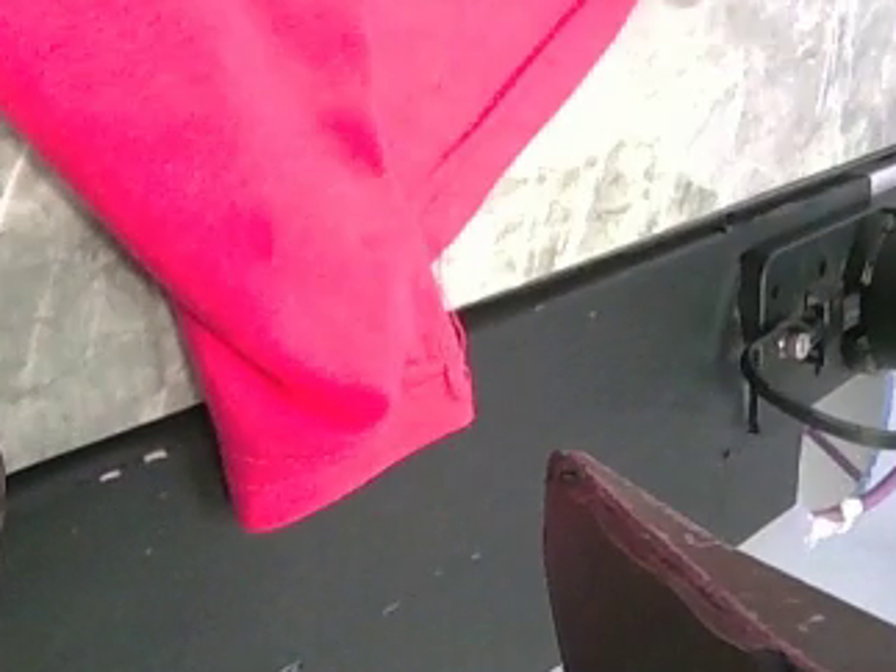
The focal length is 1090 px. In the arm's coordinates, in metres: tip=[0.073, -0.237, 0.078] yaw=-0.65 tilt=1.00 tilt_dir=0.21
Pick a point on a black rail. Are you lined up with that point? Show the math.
Black rail: at (622, 362)
Where the gripper would land, going straight down: (5, 384)
Error right in the picture ≈ 0.207 m
Error up in the picture ≈ -0.024 m (measured parallel to the ground, though from here the point appears above the landing spot)
Picture right, in the arm's axes = (cos(yaw), sin(yaw)) = (cos(-0.65), sin(-0.65)) = (0.796, -0.605)
Picture up, in the arm's axes = (-sin(yaw), cos(yaw)) = (0.605, 0.796)
Move = error right · picture right + error up · picture up = 0.207 · (0.796, -0.605) + (-0.024) · (0.605, 0.796) = (0.150, -0.144) m
Goal = tip + move = (0.073, -0.237) + (0.150, -0.144) = (0.223, -0.381) m
Distance to move = √(0.150² + (-0.144)²) = 0.208 m
Lined up (within 0.02 m)? 0.208 ≥ 0.02, so no
